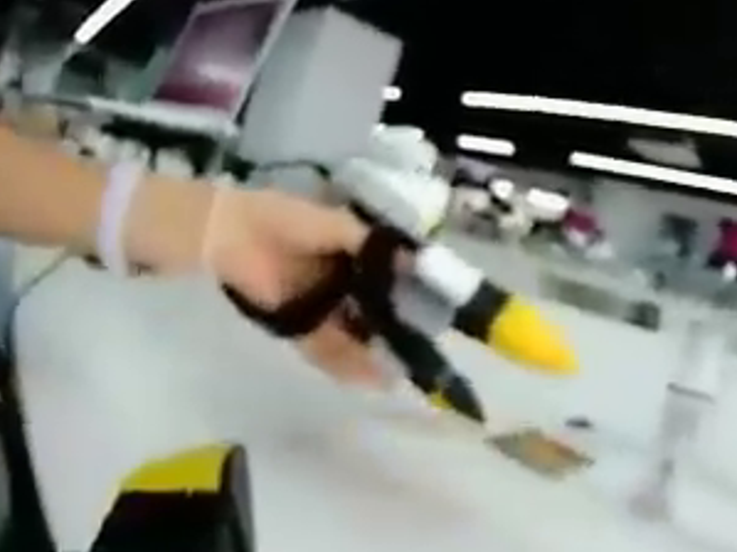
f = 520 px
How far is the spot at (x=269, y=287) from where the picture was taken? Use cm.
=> About 30.3 centimetres.
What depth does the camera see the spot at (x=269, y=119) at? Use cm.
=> About 483.2 centimetres.
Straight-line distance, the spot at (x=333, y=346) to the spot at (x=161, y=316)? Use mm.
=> About 219 millimetres.
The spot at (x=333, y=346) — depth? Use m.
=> About 0.305 metres.
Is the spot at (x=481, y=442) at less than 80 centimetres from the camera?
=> Yes.
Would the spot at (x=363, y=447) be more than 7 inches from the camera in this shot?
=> Yes.
